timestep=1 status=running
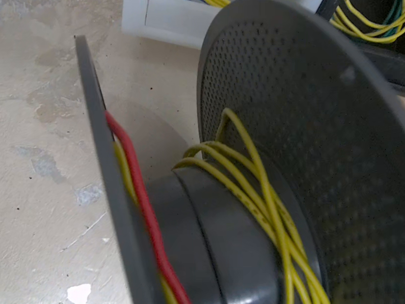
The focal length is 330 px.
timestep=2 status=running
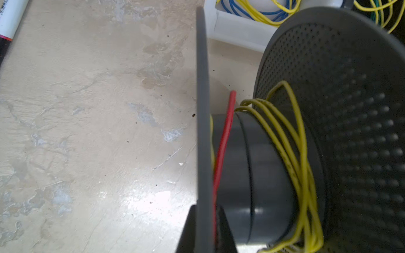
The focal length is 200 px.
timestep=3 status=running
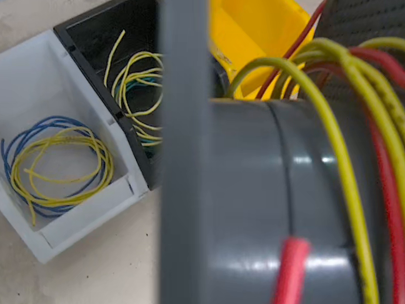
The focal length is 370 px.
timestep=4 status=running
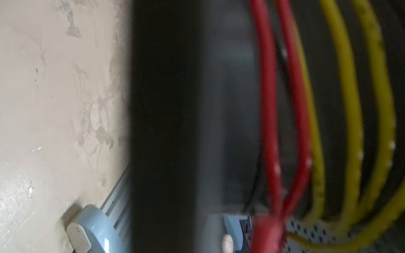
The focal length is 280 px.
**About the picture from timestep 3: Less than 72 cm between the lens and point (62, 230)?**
yes

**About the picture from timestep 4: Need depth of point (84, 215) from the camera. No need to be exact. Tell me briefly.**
It's about 39 cm away.

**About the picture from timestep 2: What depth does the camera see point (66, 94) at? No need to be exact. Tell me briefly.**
It's roughly 22 cm from the lens.

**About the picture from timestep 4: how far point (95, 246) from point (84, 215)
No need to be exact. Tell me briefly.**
Close to 4 cm.

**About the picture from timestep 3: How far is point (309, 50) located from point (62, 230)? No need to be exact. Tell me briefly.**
Close to 29 cm.

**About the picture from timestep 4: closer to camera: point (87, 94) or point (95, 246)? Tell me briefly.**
Point (95, 246) is nearer.

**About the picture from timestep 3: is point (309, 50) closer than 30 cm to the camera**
yes

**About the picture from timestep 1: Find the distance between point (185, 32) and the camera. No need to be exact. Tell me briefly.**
It's about 22 cm away.

